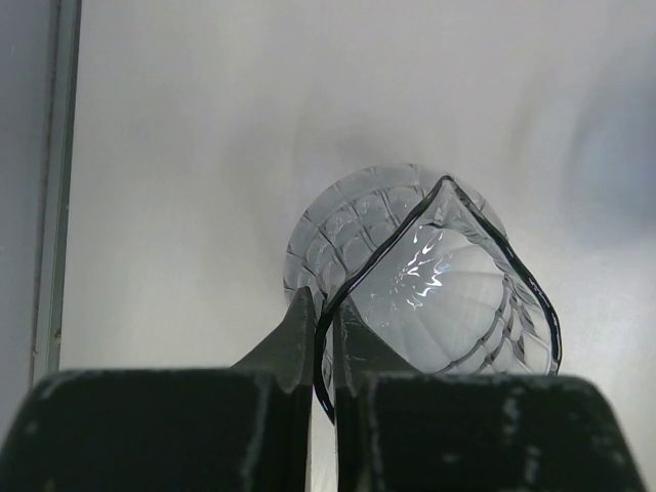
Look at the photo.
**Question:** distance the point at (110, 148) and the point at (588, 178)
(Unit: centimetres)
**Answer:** Best guess: 27.6 cm.

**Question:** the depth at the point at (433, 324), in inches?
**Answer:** 7.0 in.

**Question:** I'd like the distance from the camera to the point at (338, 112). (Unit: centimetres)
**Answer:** About 22.2 cm from the camera.

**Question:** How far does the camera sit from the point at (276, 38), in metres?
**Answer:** 0.213 m.

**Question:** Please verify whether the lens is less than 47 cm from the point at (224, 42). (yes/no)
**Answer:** yes

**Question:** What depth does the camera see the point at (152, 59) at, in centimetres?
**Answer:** Close to 21.2 cm.

